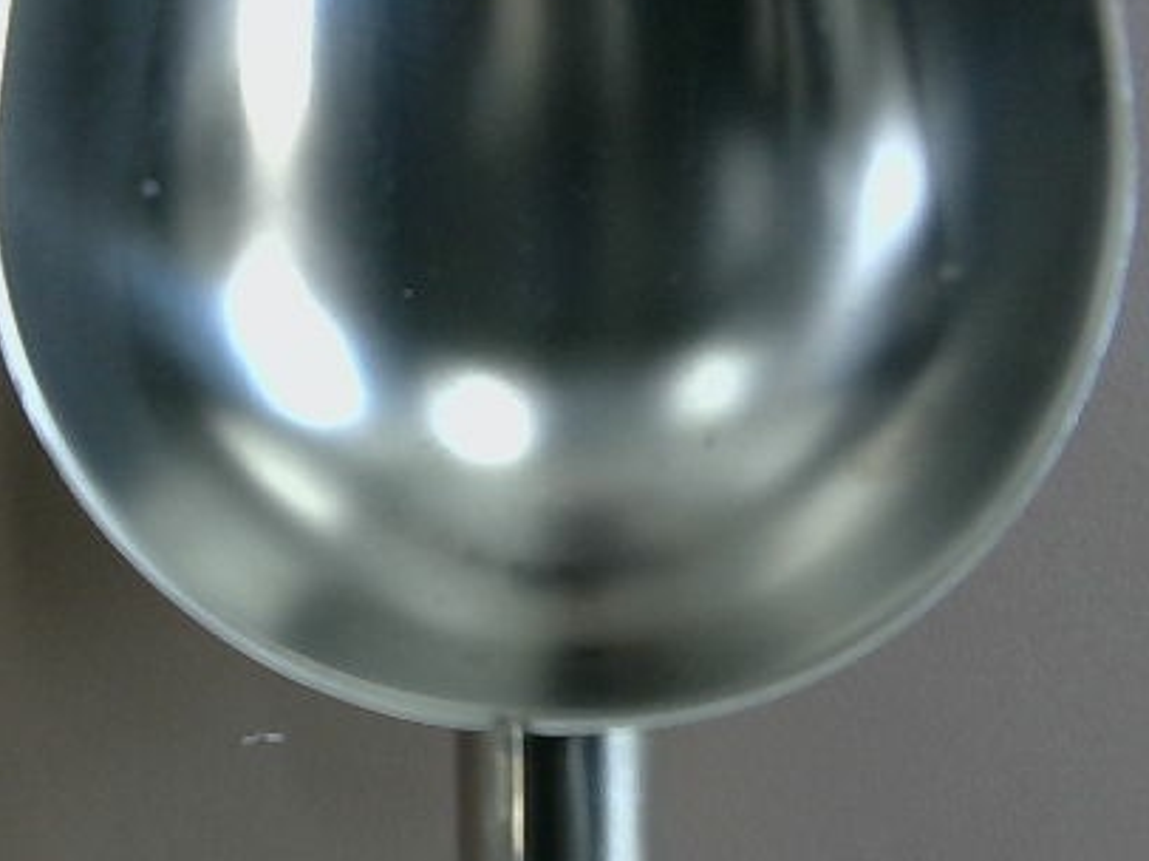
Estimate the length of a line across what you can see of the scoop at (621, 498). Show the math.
Physical size ≈ 9.4 cm
Opposite edges: (80, 498), (1025, 498)
Apparent size = 1025 − 80 = 945 px
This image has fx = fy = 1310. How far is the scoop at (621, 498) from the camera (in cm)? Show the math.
Distance from the camera = focal length × physical size ÷ apparent size = 1310 × 9.4 ÷ 945 = 13.0 cm
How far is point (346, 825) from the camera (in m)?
0.187
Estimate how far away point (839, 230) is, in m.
0.133
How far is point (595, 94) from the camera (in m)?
0.132
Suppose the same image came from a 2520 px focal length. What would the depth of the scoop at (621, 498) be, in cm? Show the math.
Distance from the camera = focal length × physical size ÷ apparent size = 2520 × 9.4 ÷ 945 = 25.1 cm
